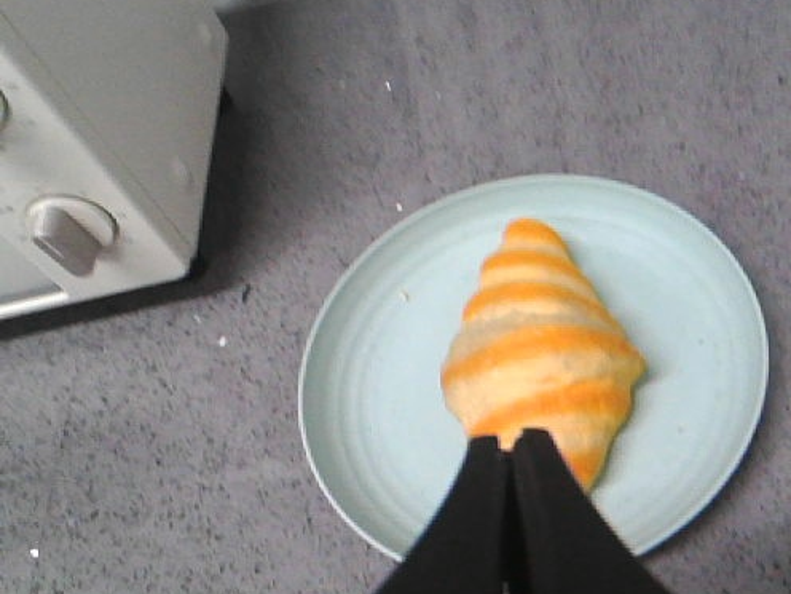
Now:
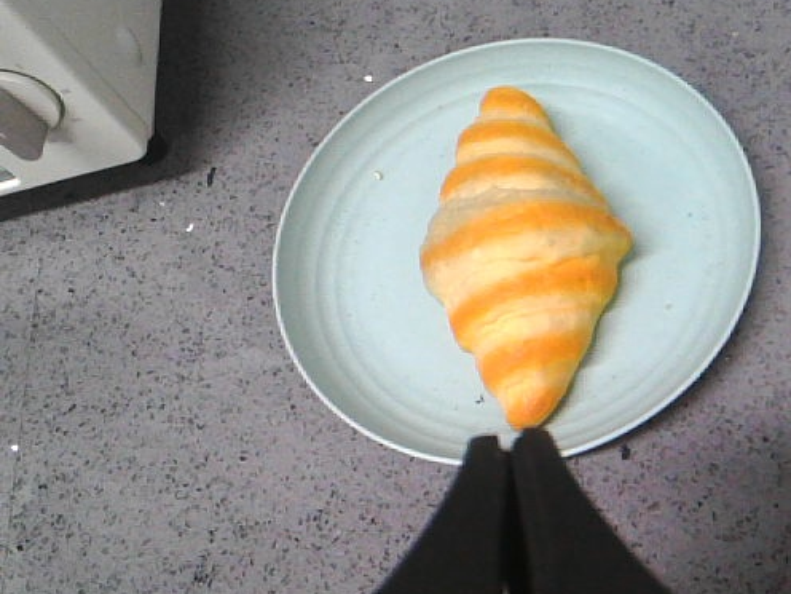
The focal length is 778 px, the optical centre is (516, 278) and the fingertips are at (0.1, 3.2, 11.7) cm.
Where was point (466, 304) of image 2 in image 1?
[484, 421]
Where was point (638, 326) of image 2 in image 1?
[651, 449]
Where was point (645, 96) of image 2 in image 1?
[657, 230]
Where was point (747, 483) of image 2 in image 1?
out of view
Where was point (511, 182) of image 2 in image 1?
[530, 307]
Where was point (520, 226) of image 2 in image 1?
[538, 348]
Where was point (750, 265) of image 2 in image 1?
[759, 392]
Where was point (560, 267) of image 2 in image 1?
[575, 389]
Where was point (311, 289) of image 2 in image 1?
[335, 404]
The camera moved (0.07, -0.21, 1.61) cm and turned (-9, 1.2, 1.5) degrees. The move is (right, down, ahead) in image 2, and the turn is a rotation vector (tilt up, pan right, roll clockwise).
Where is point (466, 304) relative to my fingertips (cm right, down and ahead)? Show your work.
In image 1: (484, 421)
Lens distortion: small
Corrected for the turn = (484, 421) rotated by (9, -1.2, -1.5) degrees = (470, 298)
Parallax in y = 298 - 304 = -6 px, too small to triangulate
Depth ≈ 29.5 cm
Right of the camera = (x - centre x) * depth / focal length = (466 - 516) * 29.5 / 778 = -1.9 cm
Down from the camera = (y - centre y) * depth / focal length = (304 - 278) * 29.5 / 778 = 1.0 cm
Offset = (right, down, depth) - fingertips = (-1.9, 1.0, 29.5) - (0.1, 3.2, 11.7) = (-2.0, -2.2, 17.8) cm
Is that point where the fingertips would close? no
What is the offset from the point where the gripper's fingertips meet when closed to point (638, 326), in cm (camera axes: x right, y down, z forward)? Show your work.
In image 1: (651, 449)
Lens distortion: small
Corrected for the turn = (651, 449) rotated by (9, -1.2, -1.5) degrees = (634, 321)
Parallax in y = 321 - 326 = -5 px, too small to triangulate
Depth ≈ 31.4 cm
Right of the camera = (x - centre x) * depth / focal length = (638 - 516) * 31.4 / 778 = 4.9 cm
Down from the camera = (y - centre y) * depth / focal length = (326 - 278) * 31.4 / 778 = 1.9 cm
Offset = (right, down, depth) - fingertips = (4.9, 1.9, 31.4) - (0.1, 3.2, 11.7) = (4.8, -1.3, 19.7) cm
Is that point where the fingertips would close? no
